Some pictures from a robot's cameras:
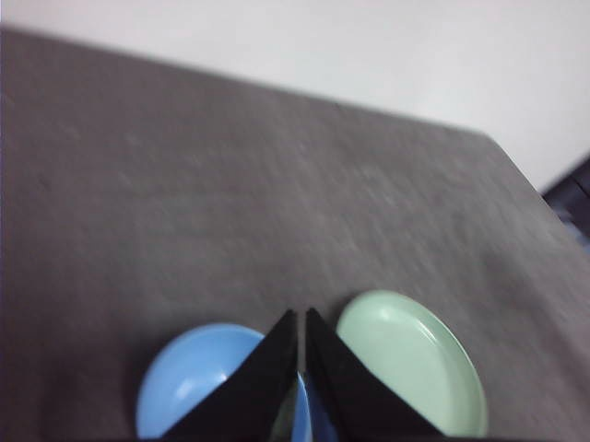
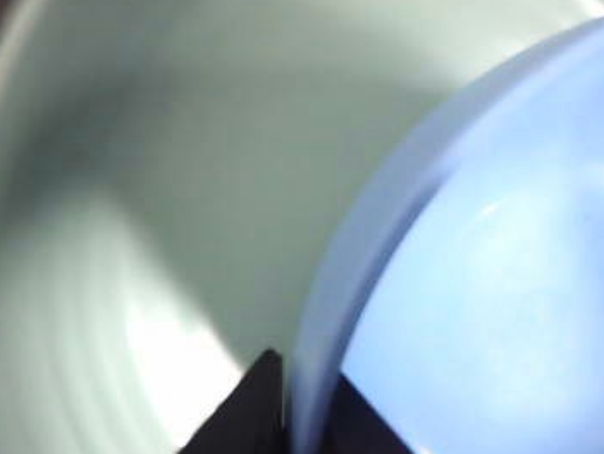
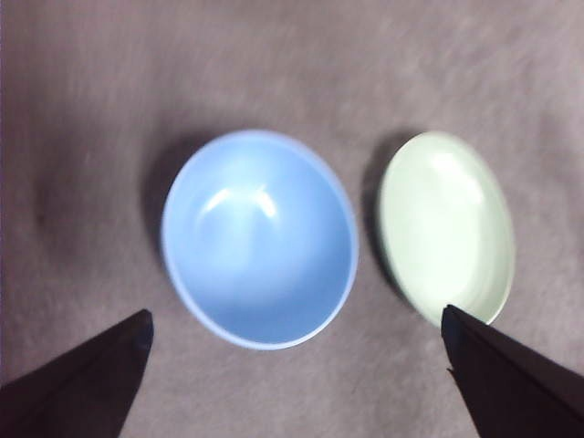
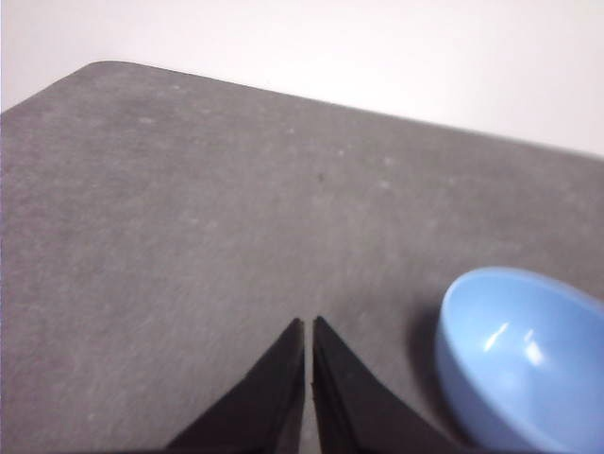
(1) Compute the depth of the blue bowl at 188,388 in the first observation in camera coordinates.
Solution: 36.1 centimetres
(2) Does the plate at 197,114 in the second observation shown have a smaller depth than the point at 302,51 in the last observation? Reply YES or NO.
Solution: YES
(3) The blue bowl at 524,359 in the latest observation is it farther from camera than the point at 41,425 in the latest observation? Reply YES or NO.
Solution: YES
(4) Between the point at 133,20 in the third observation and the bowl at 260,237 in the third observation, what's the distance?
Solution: 18.2 centimetres
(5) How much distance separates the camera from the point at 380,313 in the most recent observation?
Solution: 31.7 centimetres
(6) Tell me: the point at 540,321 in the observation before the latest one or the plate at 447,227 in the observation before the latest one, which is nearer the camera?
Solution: the plate at 447,227 in the observation before the latest one
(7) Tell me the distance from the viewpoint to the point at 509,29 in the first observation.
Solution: 86.7 centimetres
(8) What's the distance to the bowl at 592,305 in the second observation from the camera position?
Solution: 17.2 centimetres
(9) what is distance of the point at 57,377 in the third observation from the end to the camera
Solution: 15.1 centimetres
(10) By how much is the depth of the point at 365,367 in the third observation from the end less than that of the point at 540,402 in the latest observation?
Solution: 11.9 centimetres
